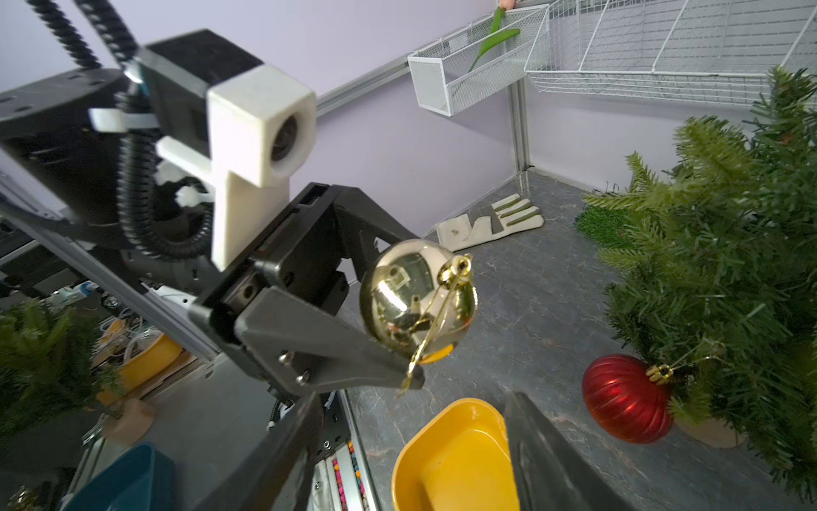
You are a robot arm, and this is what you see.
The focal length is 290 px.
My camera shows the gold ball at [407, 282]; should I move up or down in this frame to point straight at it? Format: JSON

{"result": "up"}

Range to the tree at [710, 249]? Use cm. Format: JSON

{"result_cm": 19.7}

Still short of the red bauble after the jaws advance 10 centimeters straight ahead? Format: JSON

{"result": false}

